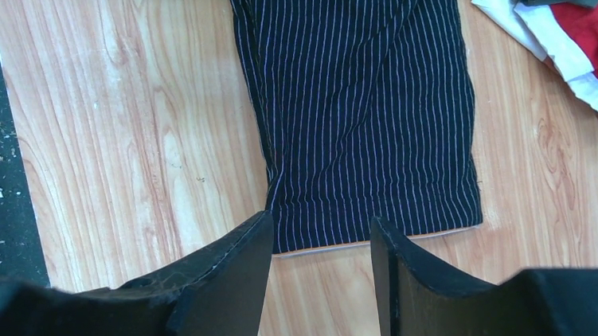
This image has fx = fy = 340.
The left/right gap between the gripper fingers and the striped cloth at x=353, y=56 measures 2 centimeters to the right.
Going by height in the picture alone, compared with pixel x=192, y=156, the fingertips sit lower.
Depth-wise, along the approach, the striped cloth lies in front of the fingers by 13 centimeters.
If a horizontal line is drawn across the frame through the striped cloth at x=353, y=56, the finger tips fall below it.
